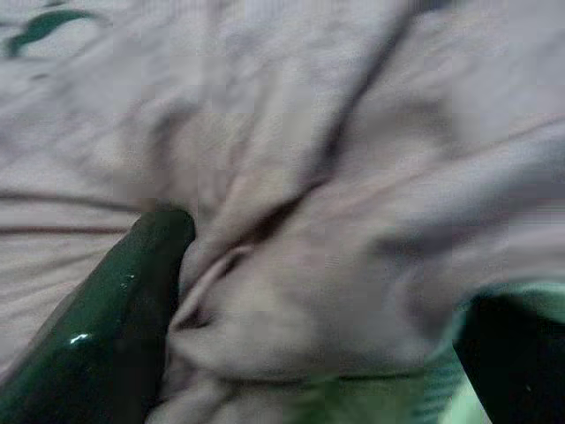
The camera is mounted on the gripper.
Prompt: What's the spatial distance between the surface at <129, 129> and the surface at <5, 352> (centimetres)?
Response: Somewhere around 5.8 centimetres.

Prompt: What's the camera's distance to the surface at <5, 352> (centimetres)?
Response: It's 7.8 centimetres away.

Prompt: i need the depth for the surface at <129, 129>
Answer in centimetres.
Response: Looks like 9.4 centimetres.

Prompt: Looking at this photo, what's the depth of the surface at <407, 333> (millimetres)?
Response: Close to 66 millimetres.

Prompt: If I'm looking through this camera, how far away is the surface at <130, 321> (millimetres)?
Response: Close to 60 millimetres.

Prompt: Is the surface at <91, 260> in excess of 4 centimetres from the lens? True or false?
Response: true

